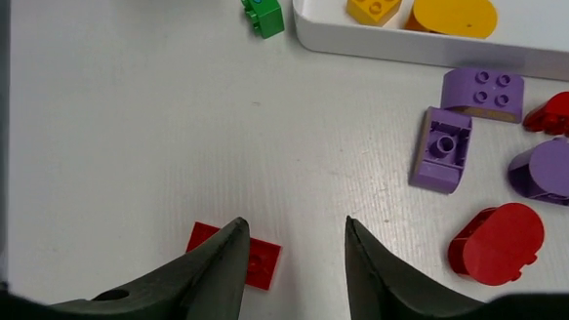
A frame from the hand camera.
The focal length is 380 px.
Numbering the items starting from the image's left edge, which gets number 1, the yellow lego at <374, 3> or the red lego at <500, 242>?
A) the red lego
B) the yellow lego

B) the yellow lego

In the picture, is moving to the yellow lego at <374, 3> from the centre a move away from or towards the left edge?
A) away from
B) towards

A) away from

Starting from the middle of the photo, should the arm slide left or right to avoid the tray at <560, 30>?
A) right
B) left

B) left

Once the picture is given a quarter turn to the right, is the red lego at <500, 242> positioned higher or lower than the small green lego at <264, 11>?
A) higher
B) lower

B) lower

